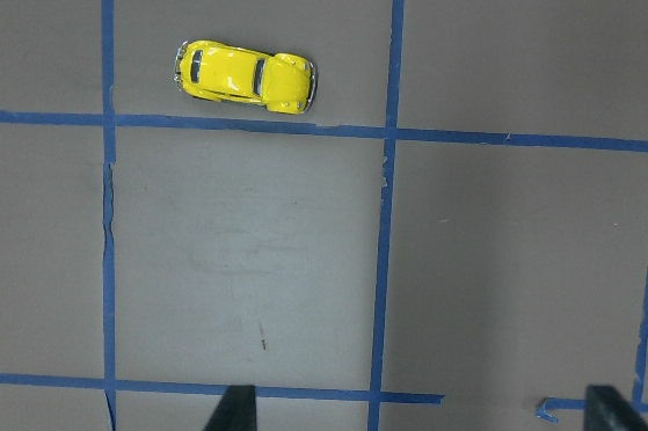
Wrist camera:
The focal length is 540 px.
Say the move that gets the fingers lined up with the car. The move is 13.8 centimeters left and 13.2 centimeters up.
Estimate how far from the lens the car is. 41.8 centimeters, roughly.
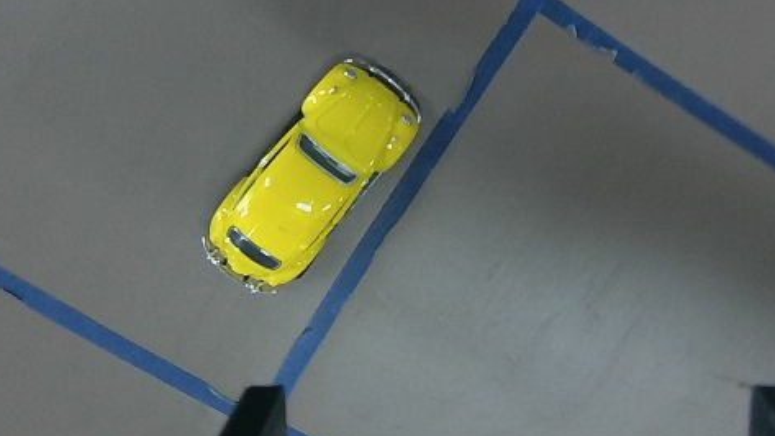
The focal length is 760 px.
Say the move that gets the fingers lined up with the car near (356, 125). The move is 5.4 centimeters left and 4.2 centimeters up.
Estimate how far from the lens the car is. 31.7 centimeters, roughly.
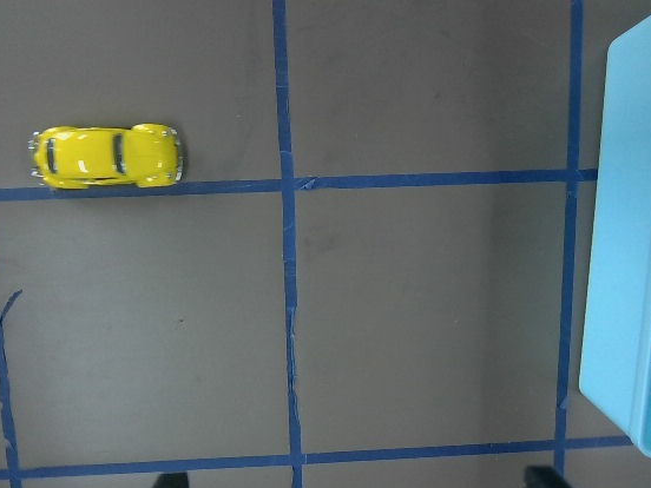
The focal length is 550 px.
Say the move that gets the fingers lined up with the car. The move is 19.2 centimeters left and 12.2 centimeters up.
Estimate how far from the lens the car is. 40.9 centimeters, roughly.
